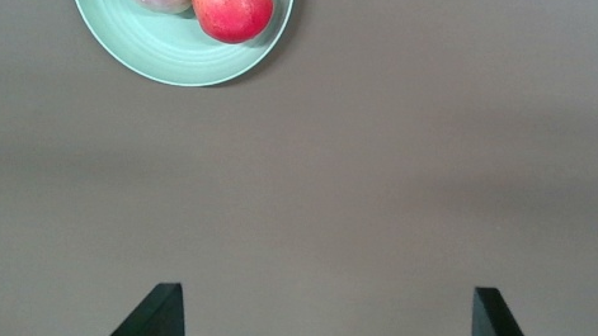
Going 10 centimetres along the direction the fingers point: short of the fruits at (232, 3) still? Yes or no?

yes

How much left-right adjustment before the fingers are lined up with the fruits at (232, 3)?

For the fruits at (232, 3): 109 millimetres left.

